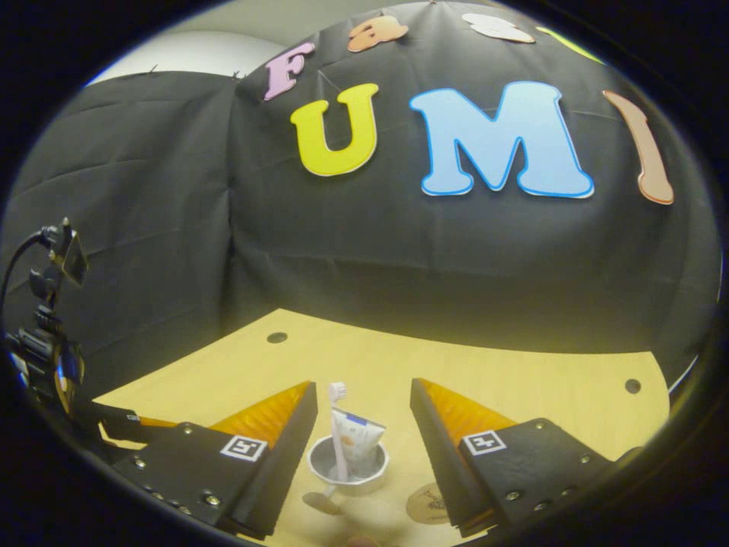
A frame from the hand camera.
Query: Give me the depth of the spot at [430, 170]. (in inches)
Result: Around 18.1 inches
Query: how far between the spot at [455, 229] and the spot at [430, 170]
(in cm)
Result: Around 15.2 centimetres
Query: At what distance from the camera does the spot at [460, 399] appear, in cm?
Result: Around 10.9 centimetres
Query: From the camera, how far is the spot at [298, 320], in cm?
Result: Around 67.6 centimetres
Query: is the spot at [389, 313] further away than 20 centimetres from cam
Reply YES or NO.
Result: YES
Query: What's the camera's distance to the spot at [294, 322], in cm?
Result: Around 66.1 centimetres
